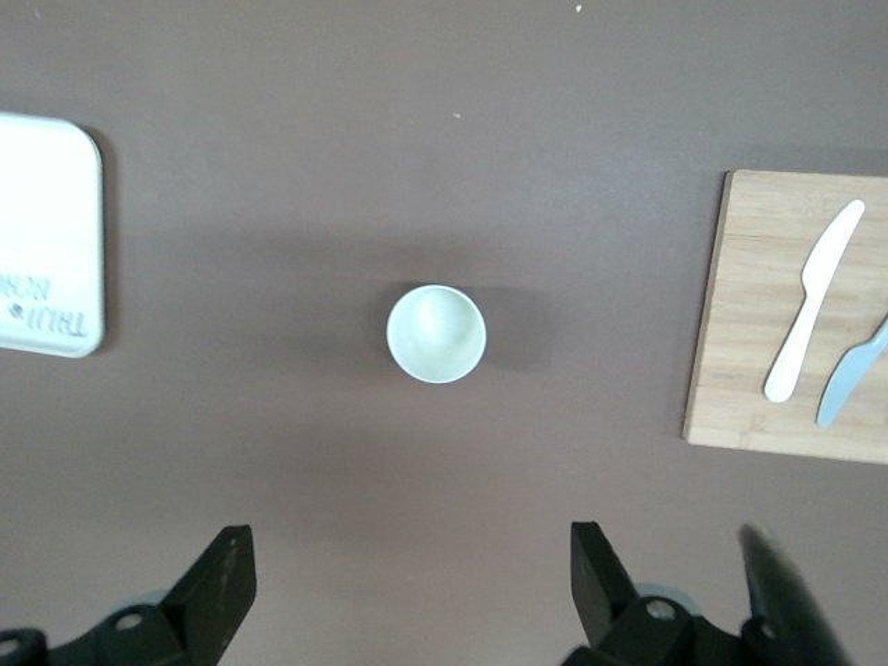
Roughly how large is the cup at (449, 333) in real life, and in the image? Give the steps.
Real span ~ 8.0 cm
Edges: (387, 333), (486, 333)
Span in the image = 486 - 387 = 99 px
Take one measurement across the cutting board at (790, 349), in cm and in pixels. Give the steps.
Real span ~ 23.9 cm
Edges: (785, 453), (801, 174)
Span in the image = sqrt((801 - 785)**2 + (453 - 174)**2) = 279 px
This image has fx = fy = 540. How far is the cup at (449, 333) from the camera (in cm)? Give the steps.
Depth = focal length * real span / span in the image = 540 * 8.0 / 99 = 43.6 cm
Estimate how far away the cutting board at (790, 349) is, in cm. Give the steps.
Depth = focal length * real span / span in the image = 540 * 23.9 / 279 = 46.3 cm
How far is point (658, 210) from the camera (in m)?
0.454
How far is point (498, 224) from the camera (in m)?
0.470
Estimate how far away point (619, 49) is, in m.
0.432
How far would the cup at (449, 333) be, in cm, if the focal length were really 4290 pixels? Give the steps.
Depth = focal length * real span / span in the image = 4290 * 8.0 / 99 = 346.7 cm
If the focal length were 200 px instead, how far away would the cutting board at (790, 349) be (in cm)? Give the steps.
Depth = focal length * real span / span in the image = 200 * 23.9 / 279 = 17.1 cm
